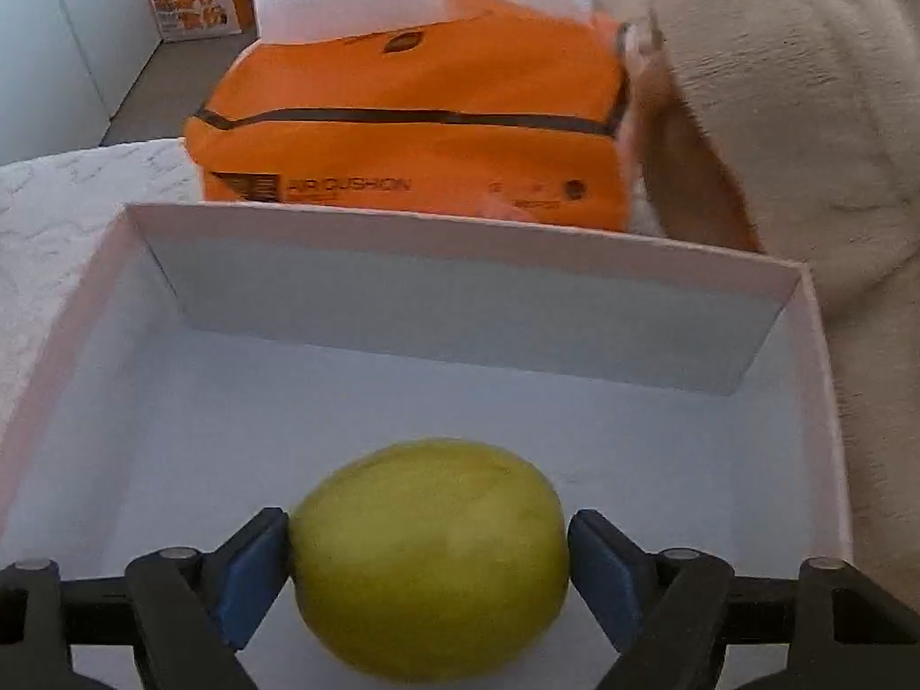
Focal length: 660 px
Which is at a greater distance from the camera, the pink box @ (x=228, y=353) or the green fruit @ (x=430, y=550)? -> That would be the pink box.
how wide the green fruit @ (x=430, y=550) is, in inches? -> I'd estimate 1.9 in.
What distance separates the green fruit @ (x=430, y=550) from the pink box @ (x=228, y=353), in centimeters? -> roughly 14.6 cm
